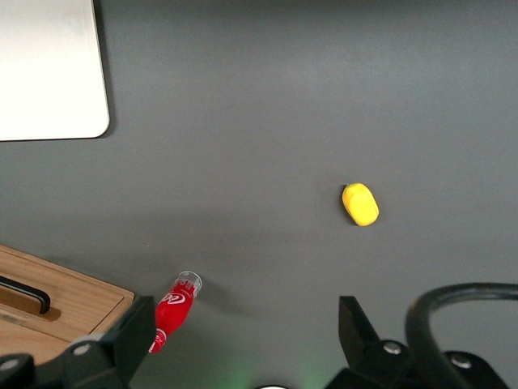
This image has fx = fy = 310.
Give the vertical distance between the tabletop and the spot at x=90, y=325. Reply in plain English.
It's 12.4 cm up.
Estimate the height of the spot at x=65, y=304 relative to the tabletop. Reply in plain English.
Its height is 9.9 cm.
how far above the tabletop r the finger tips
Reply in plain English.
I'd estimate 43.3 cm.
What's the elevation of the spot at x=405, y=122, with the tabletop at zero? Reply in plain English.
It's 0.0 cm up.
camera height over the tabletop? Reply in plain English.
The camera is at 57.1 cm.
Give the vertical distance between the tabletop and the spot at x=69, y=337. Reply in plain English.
Its height is 16.2 cm.
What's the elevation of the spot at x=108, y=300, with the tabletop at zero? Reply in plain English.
It's 5.0 cm up.
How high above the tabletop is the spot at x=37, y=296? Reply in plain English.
Its height is 13.6 cm.
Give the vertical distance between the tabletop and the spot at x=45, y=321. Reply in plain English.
Its height is 14.7 cm.
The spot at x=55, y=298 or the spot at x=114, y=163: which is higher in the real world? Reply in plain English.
It's the spot at x=55, y=298.
